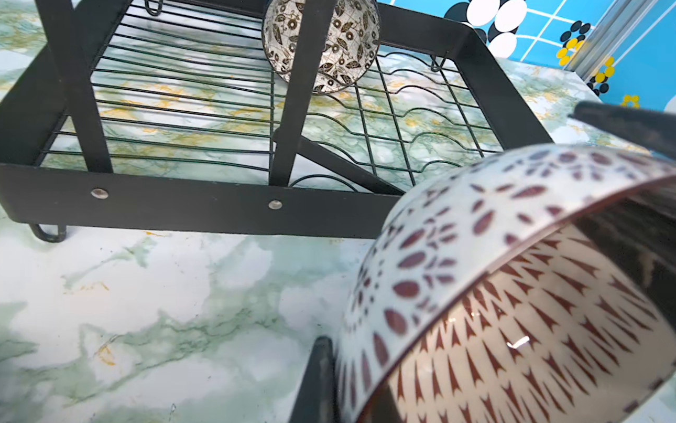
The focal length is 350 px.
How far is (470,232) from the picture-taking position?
0.206 feet

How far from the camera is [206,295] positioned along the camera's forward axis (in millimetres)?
240

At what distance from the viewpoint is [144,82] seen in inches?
12.75

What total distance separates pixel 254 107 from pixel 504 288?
0.921 feet

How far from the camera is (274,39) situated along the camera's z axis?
0.33m

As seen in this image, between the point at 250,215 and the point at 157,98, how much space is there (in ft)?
0.58

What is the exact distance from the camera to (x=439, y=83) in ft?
1.42

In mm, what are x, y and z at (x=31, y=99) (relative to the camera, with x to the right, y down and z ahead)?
(-195, -67, 216)

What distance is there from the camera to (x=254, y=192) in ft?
0.69

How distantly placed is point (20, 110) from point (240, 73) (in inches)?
7.94

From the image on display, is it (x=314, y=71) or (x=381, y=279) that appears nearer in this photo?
(x=381, y=279)

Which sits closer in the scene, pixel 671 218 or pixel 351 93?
pixel 671 218

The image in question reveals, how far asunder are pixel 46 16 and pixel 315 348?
14.3 cm

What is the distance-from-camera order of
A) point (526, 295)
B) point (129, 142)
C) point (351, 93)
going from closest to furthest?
point (526, 295) < point (129, 142) < point (351, 93)

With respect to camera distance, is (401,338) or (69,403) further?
(69,403)

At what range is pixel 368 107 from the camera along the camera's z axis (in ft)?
1.29

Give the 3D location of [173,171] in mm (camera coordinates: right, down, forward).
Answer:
(-132, -32, 282)

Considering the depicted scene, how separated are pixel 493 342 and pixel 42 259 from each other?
0.26 meters

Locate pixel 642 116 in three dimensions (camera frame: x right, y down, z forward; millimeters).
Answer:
(64, -19, 72)

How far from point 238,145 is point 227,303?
0.443 feet

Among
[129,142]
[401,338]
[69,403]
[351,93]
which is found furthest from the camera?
[351,93]

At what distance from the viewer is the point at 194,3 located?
1.248ft

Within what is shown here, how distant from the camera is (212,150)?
0.30 meters
